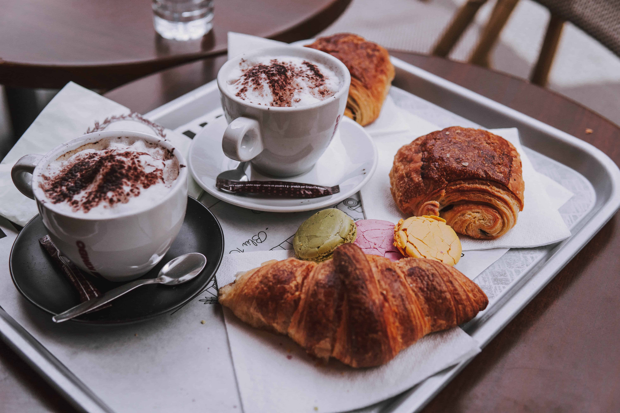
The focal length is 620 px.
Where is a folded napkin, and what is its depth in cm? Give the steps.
Location: (527, 221)
Endpoints: (377, 167), (568, 230)
Apparent size = √((568 − 377)² + (230 − 167)²) = 201 px
Actual size ≈ 18.0 cm
Distance from the camera = focal length × actual size ÷ apparent size = 620 × 18.0 ÷ 201 = 55.5 cm
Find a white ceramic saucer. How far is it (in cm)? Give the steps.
Location: (326, 170)
Endpoints: (191, 168), (375, 168)
Apparent size = 375 − 191 = 184 px
Actual size ≈ 16.8 cm
Distance from the camera = focal length × actual size ÷ apparent size = 620 × 16.8 ÷ 184 = 56.6 cm
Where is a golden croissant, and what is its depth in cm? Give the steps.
Location: (354, 303)
Endpoints: (220, 301), (486, 303)
Apparent size = √((486 − 220)² + (303 − 301)²) = 266 px
Actual size ≈ 18.0 cm
Distance from the camera = focal length × actual size ÷ apparent size = 620 × 18.0 ÷ 266 = 42.0 cm
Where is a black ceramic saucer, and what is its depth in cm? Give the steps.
Location: (133, 303)
Endpoints: (16, 284), (220, 260)
Apparent size = √((220 − 16)² + (284 − 260)²) = 205 px
Actual size ≈ 14.5 cm
Distance from the camera = focal length × actual size ÷ apparent size = 620 × 14.5 ÷ 205 = 43.9 cm
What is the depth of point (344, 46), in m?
0.68
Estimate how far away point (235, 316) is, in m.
0.45
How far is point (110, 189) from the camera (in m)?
0.40
